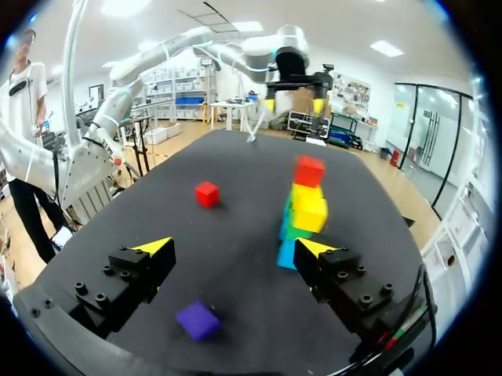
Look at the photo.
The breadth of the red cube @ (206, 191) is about 41 mm.
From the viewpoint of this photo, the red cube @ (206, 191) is 280 mm away.
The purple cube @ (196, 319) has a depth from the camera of 106 mm.
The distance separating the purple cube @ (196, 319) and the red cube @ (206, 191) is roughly 205 mm.
